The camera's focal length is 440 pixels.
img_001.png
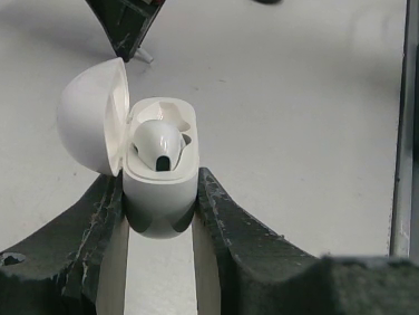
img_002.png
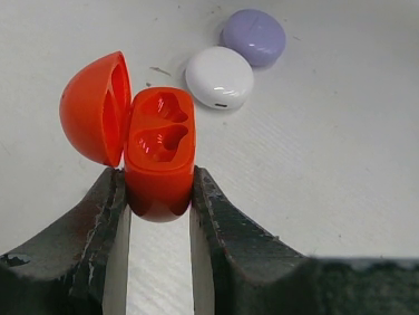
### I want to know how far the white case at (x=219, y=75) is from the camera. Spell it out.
thirty centimetres

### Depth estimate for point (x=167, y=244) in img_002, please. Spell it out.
twenty-six centimetres

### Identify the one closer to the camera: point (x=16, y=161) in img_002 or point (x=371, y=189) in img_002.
point (x=16, y=161) in img_002

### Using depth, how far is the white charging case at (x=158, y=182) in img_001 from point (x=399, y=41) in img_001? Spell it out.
fifty-one centimetres

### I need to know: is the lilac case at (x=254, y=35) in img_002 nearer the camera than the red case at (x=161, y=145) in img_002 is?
no

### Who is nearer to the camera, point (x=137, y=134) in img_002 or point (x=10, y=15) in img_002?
point (x=137, y=134) in img_002

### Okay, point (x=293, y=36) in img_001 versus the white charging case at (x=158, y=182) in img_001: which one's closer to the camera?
the white charging case at (x=158, y=182) in img_001

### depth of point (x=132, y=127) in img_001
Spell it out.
twelve centimetres

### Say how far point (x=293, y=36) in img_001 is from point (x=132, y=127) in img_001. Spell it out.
forty-one centimetres

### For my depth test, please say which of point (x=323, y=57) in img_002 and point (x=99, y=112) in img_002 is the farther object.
point (x=323, y=57) in img_002

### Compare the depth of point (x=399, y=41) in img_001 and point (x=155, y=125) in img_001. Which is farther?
point (x=399, y=41) in img_001

